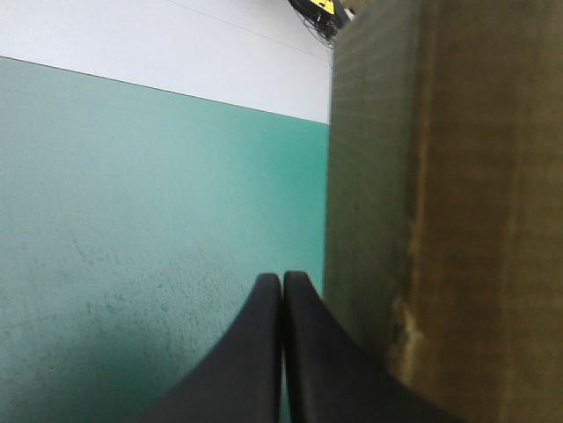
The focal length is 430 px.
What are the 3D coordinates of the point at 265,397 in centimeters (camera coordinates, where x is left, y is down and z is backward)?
(0.2, 3.0, -6.4)

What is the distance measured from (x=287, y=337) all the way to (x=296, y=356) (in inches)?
0.87

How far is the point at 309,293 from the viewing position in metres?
0.102

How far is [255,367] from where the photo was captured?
73 millimetres

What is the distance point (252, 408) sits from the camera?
61 mm

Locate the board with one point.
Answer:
(458,194)

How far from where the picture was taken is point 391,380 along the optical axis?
6.9cm

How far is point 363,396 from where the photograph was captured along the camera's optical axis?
0.064 metres

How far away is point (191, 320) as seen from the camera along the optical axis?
43.9 cm

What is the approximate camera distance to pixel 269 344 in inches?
3.21

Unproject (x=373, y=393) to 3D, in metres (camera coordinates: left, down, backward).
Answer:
(-0.014, 0.030, -0.065)

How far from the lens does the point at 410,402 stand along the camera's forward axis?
0.203ft
